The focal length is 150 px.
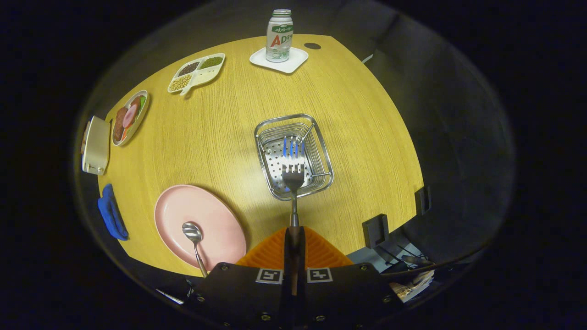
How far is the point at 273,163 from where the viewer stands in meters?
0.257

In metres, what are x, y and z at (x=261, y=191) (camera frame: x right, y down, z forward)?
(-0.063, 0.043, 0.263)

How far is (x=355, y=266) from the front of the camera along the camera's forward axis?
6.6cm

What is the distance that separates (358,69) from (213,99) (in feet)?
1.470

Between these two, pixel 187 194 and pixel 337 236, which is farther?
pixel 337 236

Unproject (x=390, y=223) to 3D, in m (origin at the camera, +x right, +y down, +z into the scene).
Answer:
(0.228, 0.145, 0.291)

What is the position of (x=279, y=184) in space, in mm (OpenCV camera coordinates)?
(-29, 25, 247)

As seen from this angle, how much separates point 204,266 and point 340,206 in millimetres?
324

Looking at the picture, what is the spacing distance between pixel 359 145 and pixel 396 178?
5.33 inches

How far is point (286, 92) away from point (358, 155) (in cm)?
22.9

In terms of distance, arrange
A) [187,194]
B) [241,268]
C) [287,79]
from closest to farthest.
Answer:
1. [241,268]
2. [187,194]
3. [287,79]

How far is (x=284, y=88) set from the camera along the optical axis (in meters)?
0.301

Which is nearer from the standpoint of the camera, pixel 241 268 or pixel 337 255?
pixel 241 268

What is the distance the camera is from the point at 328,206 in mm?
274

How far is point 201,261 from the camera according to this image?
0.198 metres

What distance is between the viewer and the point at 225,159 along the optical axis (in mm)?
261

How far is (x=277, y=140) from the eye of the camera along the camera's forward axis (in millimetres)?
267

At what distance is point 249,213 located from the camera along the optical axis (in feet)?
0.831

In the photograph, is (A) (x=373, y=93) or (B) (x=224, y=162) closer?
(B) (x=224, y=162)

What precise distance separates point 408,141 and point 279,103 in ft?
1.183

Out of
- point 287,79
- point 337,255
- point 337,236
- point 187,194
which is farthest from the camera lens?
point 287,79

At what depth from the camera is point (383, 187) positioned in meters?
0.298

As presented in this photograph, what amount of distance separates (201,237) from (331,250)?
0.254 metres
